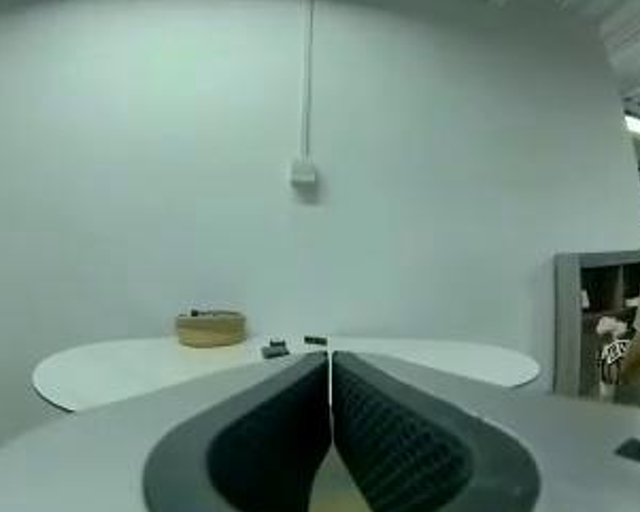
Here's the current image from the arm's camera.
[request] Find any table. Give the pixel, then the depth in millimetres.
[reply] x=130, y=374, 669 millimetres
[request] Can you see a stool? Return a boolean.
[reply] false
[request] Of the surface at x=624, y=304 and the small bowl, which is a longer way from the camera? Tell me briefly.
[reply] The more distant is the surface at x=624, y=304.
